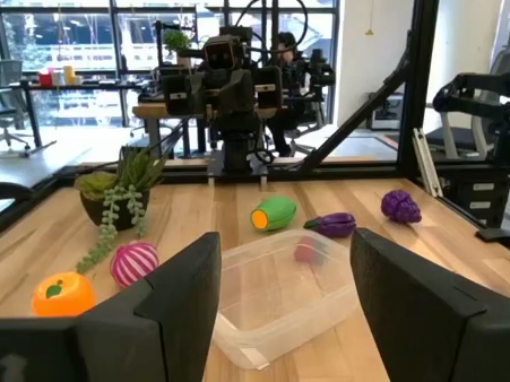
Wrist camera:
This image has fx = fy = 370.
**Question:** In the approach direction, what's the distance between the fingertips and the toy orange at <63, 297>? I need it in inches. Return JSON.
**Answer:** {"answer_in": 7.2}

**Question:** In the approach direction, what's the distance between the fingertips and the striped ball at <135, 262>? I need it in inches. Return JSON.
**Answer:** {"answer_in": 9.8}

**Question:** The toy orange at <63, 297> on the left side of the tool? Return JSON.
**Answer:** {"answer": true}

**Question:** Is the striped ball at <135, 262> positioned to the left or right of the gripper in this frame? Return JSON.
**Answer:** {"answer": "left"}

